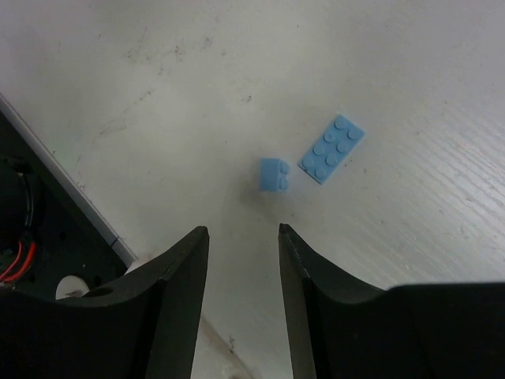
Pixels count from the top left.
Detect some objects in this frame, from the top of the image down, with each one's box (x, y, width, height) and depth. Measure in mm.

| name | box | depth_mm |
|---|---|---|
| blue lego brick | [298, 115, 67, 69] | 150 |
| blue lego brick | [260, 159, 30, 33] | 148 |

